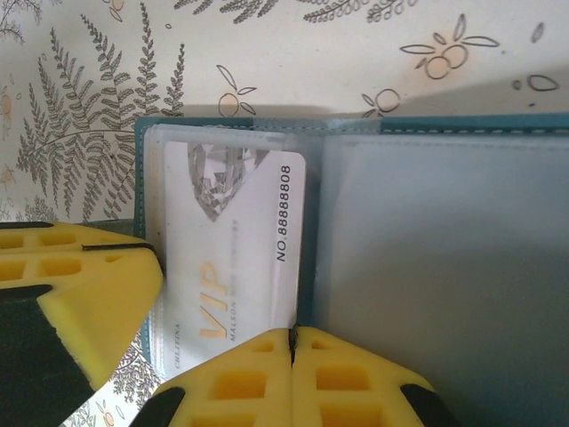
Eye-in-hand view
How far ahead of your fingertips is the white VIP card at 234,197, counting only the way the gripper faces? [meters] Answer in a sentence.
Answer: The gripper's remaining advance to be level with the white VIP card at 234,197 is 0.020 m.
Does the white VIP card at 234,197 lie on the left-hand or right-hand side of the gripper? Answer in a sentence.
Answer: To center on the white VIP card at 234,197, the arm must translate left.
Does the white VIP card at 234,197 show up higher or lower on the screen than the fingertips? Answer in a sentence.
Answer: In the camera image, the white VIP card at 234,197 appears higher than the fingertips.
